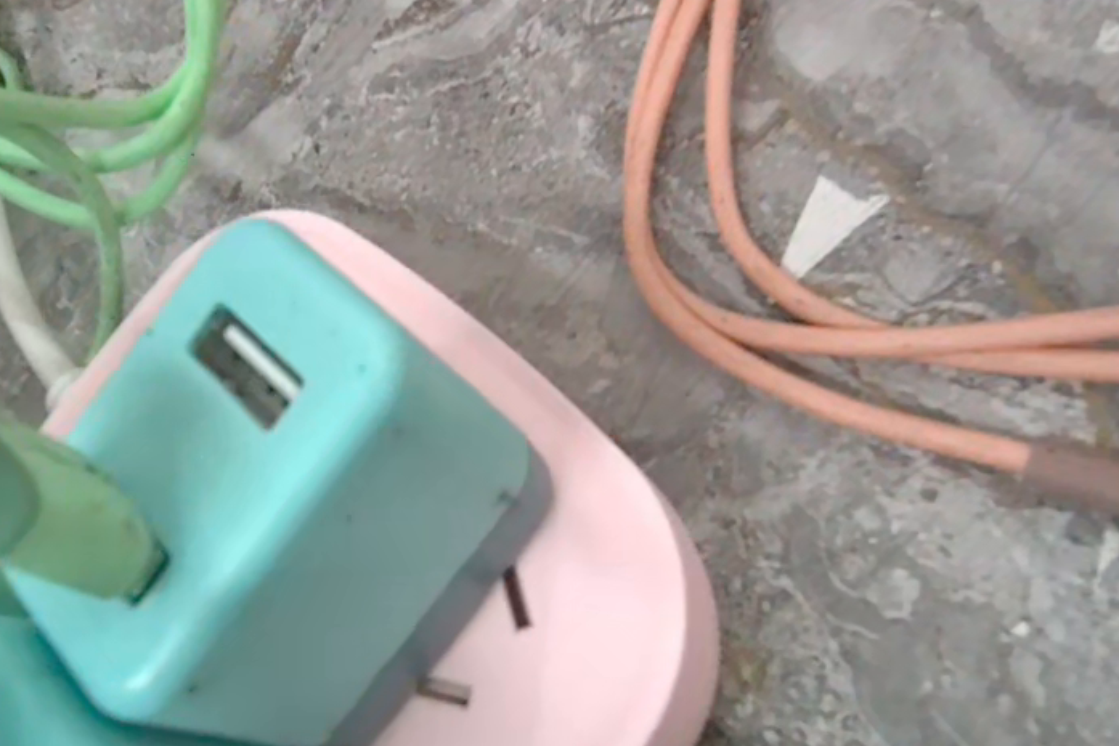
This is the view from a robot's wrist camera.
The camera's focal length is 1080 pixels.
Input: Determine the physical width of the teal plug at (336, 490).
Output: I'd say 4.4 cm.
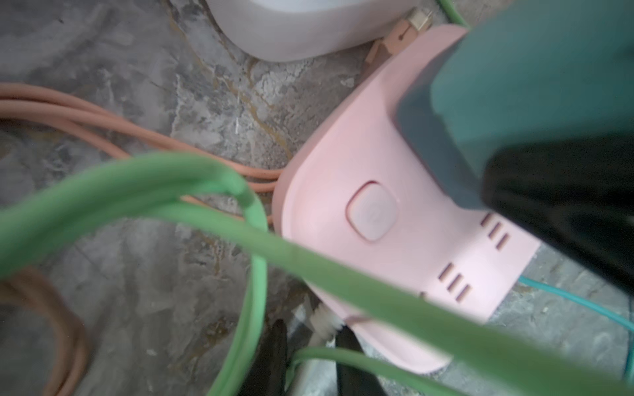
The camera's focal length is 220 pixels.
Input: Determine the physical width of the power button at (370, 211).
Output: I'd say 1.5 cm.
